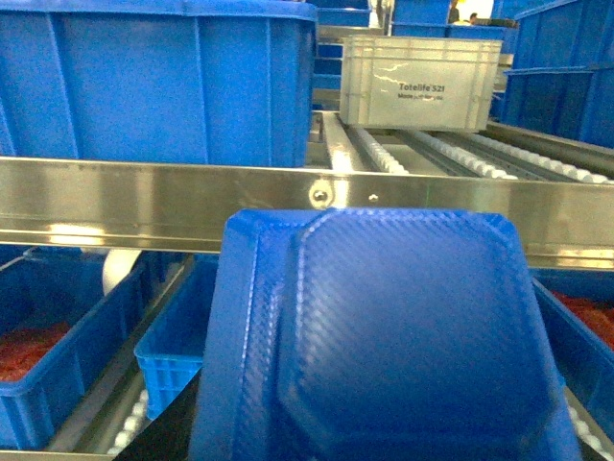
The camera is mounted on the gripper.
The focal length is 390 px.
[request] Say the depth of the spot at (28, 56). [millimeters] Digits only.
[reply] 348
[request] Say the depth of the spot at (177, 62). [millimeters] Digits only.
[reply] 352
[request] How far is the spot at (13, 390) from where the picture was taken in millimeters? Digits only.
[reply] 616
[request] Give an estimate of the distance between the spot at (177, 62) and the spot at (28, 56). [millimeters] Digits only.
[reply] 134
